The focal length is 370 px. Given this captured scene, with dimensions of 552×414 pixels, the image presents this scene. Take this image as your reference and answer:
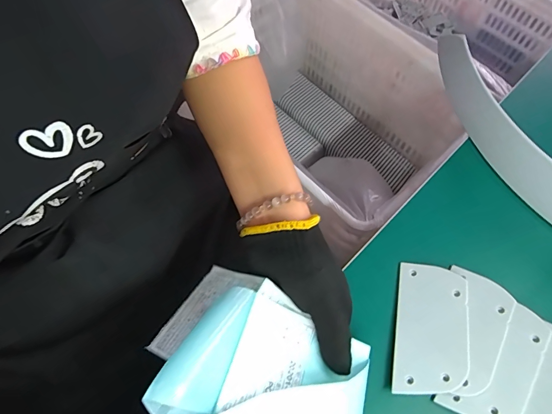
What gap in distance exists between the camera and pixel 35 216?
26.7 centimetres

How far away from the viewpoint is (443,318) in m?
0.333

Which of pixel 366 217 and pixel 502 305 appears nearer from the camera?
pixel 502 305

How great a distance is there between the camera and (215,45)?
0.335 m

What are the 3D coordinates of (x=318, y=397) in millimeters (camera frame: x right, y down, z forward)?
(31, 137, 260)

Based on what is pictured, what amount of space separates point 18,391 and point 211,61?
1.099 ft

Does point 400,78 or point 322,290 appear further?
point 400,78

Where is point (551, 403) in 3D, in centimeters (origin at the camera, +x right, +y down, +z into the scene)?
(23.3, 16.5, 29.3)

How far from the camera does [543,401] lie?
0.294 metres

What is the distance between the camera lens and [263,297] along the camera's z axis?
0.273 metres

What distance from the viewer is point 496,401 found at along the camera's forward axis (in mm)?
299

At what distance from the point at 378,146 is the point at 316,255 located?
70.4 centimetres

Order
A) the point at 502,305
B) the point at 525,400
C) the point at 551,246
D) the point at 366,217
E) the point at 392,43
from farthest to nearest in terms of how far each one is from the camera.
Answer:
the point at 392,43 → the point at 366,217 → the point at 551,246 → the point at 502,305 → the point at 525,400

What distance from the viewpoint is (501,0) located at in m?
0.857

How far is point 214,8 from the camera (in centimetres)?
30.7

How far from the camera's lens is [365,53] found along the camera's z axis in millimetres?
796

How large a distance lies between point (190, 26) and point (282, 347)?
0.235 metres

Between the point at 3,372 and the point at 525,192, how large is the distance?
543 millimetres

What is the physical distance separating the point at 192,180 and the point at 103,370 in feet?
0.651

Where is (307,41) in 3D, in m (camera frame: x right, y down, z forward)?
(0.079, -0.416, 0.915)

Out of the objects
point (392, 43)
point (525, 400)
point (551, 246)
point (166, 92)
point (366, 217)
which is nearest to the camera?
point (166, 92)

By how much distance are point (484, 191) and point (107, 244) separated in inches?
16.11

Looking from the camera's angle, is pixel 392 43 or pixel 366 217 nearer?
pixel 366 217
